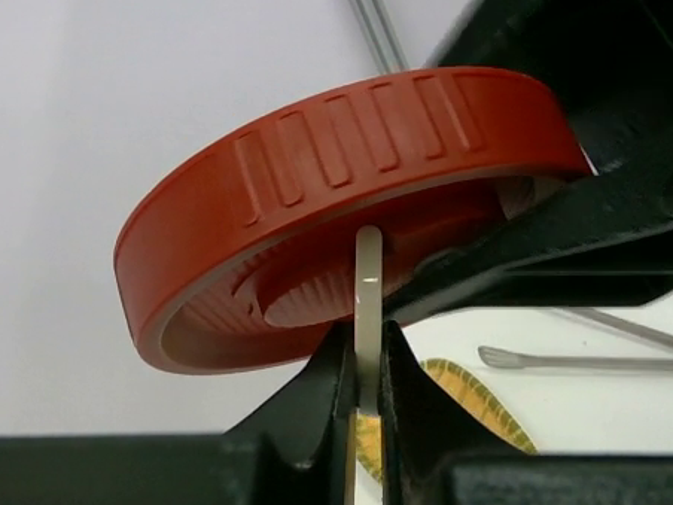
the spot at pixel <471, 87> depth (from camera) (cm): 10.2
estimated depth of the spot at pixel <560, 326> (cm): 73.3
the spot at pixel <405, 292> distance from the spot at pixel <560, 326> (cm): 65.9
